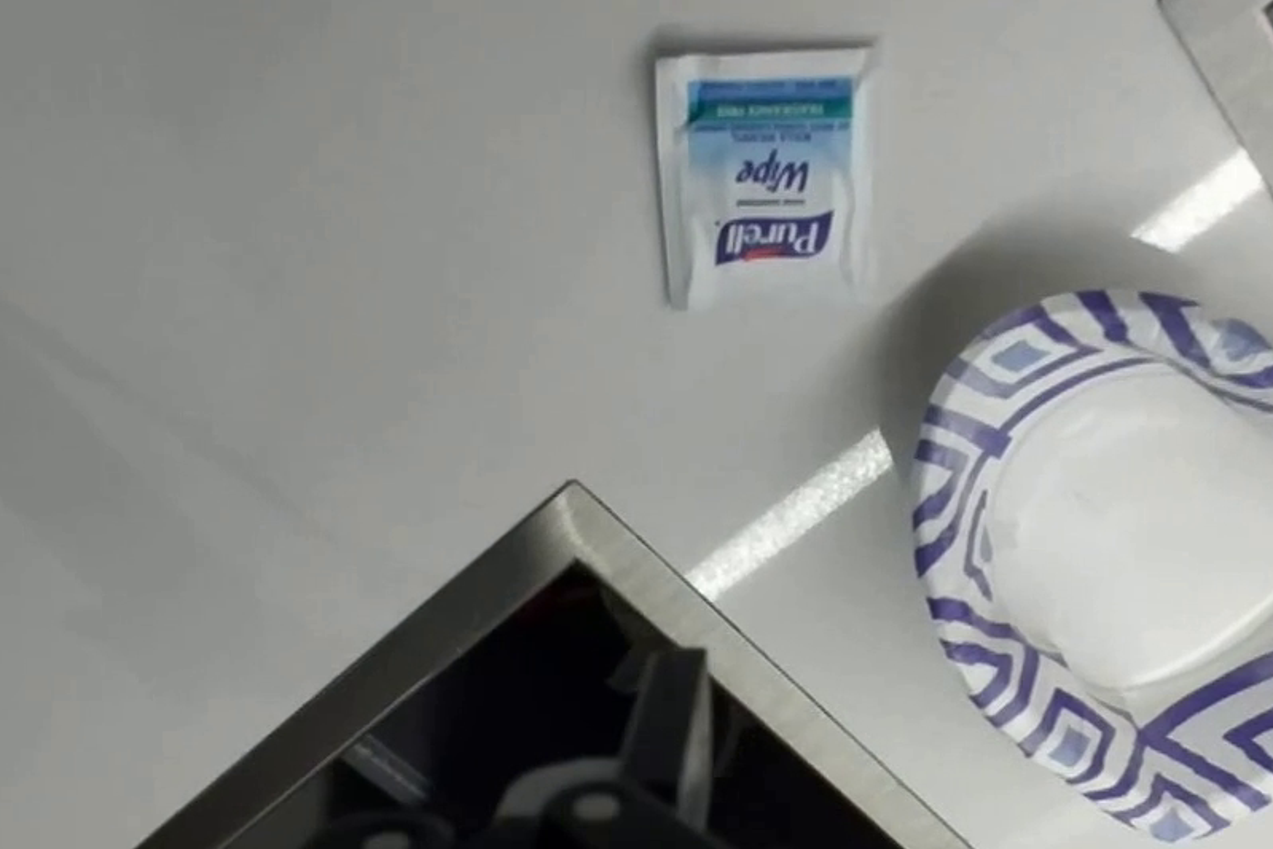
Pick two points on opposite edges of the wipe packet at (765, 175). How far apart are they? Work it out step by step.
Actual size ≈ 5.0 cm
Edge pixels: (658, 183), (868, 169)
Apparent size = sqrt((868 - 658)^2 + (183 - 169)^2) = 210 px
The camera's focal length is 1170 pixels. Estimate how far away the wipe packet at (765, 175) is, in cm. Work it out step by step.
Distance from the camera = focal length * actual size / apparent size = 1170 * 5.0 / 210 = 27.9 cm
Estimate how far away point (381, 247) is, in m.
0.282
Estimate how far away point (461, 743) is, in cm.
35.9
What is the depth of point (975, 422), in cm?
28.6
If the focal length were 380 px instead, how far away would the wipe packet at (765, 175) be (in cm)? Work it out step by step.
Distance from the camera = focal length * actual size / apparent size = 380 * 5.0 / 210 = 9.0 cm
